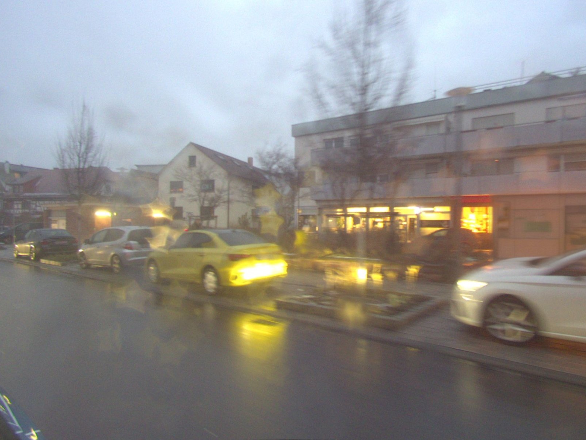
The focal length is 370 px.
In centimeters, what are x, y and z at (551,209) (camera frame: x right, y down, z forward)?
(1547, -63, 2192)

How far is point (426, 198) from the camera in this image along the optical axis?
25372 millimetres

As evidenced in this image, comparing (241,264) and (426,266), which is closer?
(241,264)

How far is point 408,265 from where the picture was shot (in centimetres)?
968

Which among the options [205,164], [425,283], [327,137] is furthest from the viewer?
[205,164]

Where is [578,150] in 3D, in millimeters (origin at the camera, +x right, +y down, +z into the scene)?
(16427, -3892, 21009)

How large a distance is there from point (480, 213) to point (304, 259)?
24903mm

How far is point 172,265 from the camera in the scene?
903cm

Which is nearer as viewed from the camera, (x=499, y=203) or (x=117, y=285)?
(x=117, y=285)

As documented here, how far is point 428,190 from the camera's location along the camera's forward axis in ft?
81.1

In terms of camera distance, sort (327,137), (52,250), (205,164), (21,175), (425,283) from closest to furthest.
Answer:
(327,137) < (425,283) < (52,250) < (205,164) < (21,175)

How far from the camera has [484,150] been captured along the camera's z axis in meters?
22.9

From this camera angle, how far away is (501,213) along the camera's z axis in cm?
3025

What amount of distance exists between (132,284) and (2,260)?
1154 centimetres

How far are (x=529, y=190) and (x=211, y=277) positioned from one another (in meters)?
20.9

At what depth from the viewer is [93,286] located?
1005 centimetres

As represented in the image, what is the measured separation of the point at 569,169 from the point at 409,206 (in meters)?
9.59

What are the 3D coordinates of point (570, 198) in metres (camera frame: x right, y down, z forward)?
(15.48, -1.16, 20.41)

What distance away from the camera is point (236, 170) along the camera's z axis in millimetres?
40587

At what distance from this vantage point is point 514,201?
2201 cm

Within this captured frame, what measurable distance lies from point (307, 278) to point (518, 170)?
63.0 feet

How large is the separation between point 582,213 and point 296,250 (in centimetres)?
2328

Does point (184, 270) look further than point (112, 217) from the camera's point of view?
No
